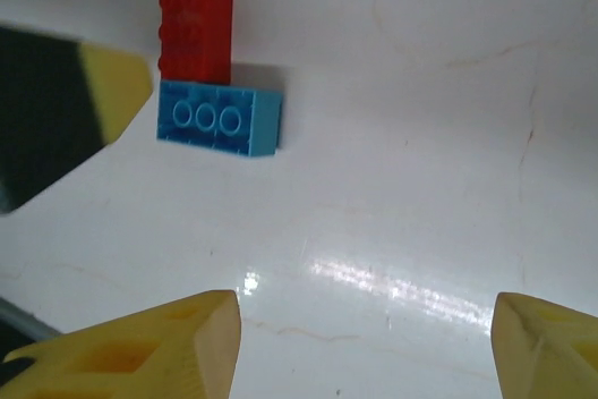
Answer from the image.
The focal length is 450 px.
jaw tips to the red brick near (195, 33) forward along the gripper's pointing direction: 15 centimetres
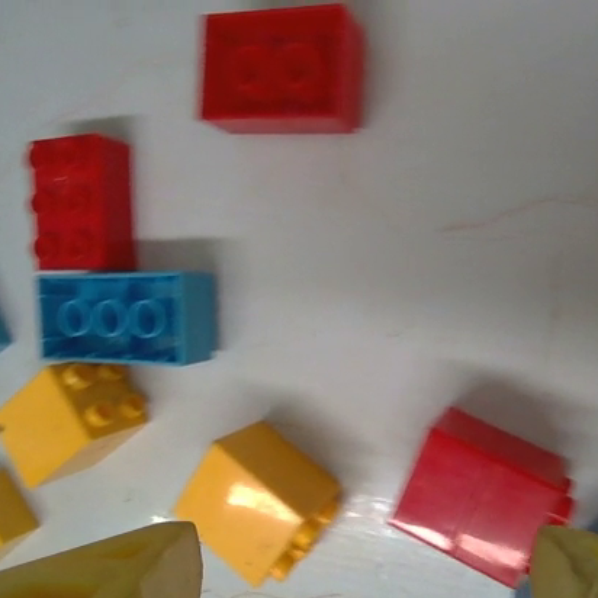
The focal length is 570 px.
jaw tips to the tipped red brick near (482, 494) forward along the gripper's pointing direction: 5 centimetres
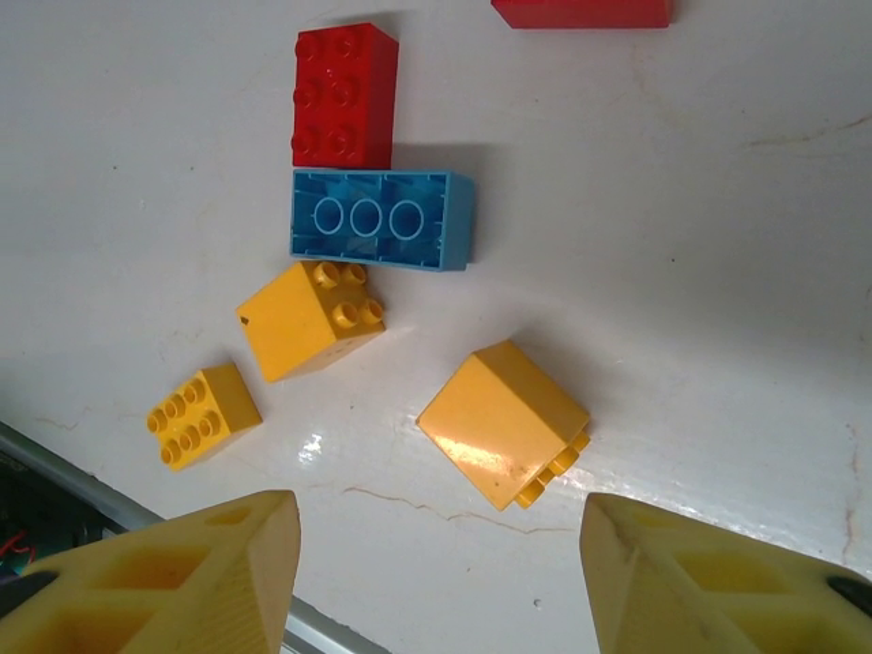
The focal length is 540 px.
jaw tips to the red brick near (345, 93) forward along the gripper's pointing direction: 13 centimetres
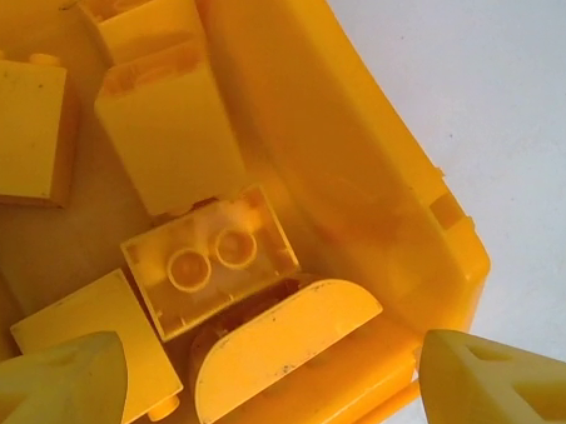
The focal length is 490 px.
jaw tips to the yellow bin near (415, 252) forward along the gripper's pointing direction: 4 centimetres
